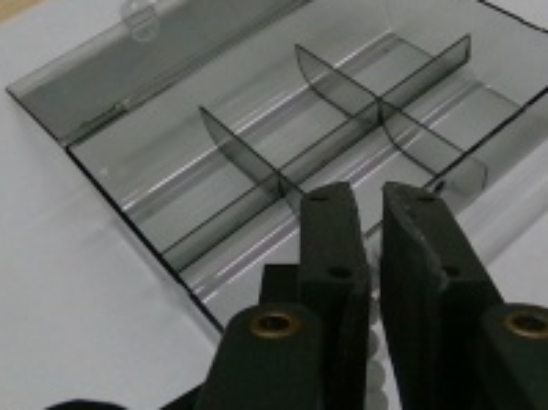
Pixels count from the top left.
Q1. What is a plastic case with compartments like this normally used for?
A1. It is normally used to store and sort small items.

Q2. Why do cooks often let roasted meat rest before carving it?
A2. Resting helps the meat hold on to its juices when it is cut.

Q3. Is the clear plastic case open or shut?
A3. The case is open.

Q4. Find the real distance, not the image one, between the point at (34, 276) and the box @ (334, 130). I need it in m.
A4. 0.147 m.

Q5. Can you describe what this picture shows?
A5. A black two-fingered gripper is in front of a see-through plastic case with dividers, resting on a pale surface.

Q6. Checking: how far is the box @ (334, 130) from my camera right now? I need it in m.
A6. 0.265 m.

